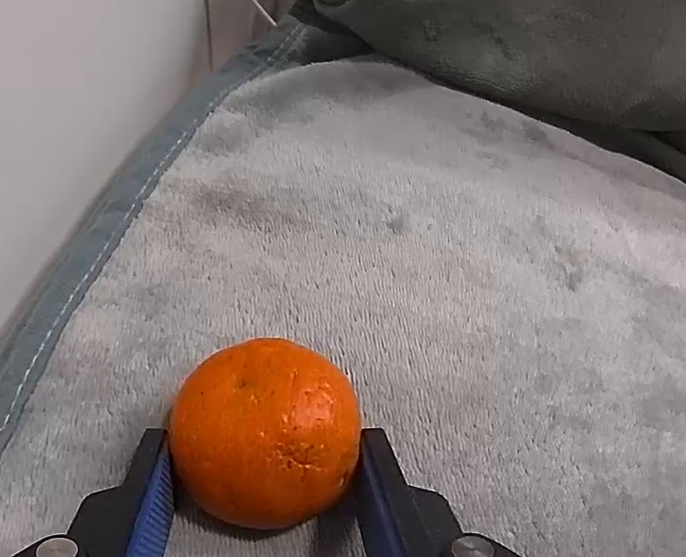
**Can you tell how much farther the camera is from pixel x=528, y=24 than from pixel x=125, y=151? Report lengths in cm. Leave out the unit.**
6.6

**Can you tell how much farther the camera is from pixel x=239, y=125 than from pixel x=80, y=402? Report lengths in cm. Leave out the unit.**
8.3

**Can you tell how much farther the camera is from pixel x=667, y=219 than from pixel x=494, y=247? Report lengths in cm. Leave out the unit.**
4.9

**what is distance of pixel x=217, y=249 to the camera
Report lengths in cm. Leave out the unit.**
16.0

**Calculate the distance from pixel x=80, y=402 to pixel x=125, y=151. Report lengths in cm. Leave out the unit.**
9.8

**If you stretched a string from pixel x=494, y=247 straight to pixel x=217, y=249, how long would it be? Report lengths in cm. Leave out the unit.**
9.4

